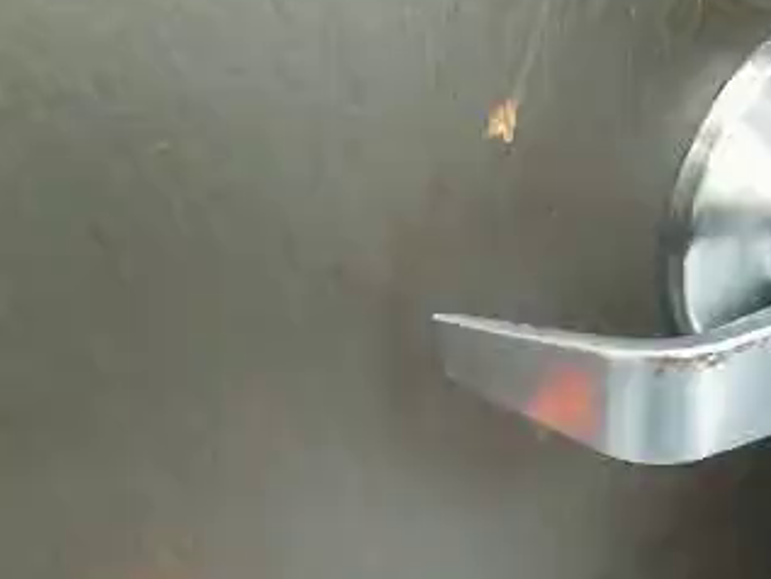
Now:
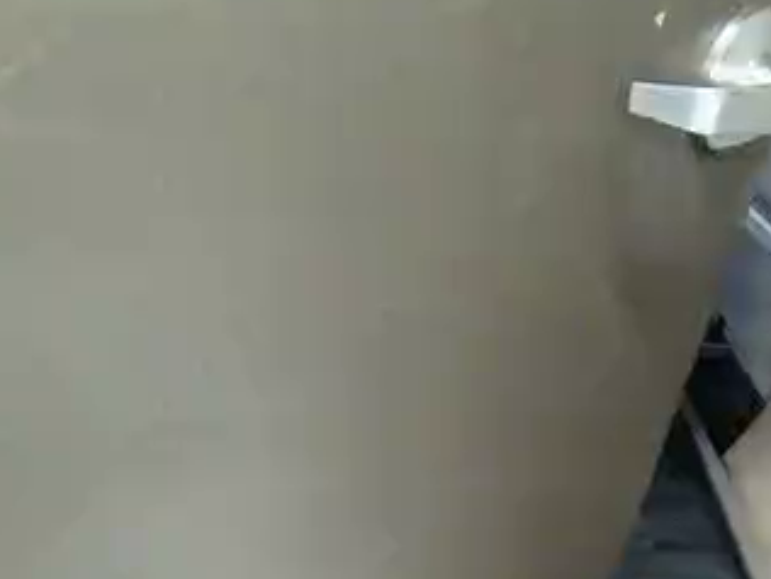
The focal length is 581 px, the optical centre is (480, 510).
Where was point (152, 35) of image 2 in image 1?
out of view
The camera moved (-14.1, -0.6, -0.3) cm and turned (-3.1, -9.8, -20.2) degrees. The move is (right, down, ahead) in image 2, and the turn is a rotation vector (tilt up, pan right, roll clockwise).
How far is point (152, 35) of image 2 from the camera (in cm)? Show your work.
Same point in image 1: out of view, so can't triangulate
Depth by eye ≈ 23.8 cm
